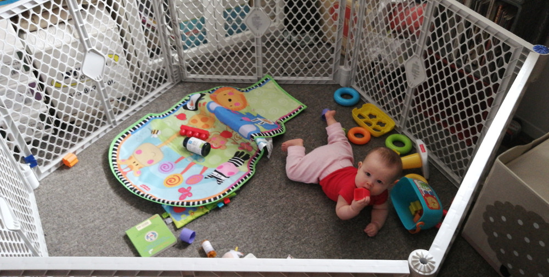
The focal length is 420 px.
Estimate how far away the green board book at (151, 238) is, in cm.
149.0
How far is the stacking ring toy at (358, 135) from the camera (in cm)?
187.3
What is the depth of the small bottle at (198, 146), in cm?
176.3
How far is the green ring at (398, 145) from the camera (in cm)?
181.4
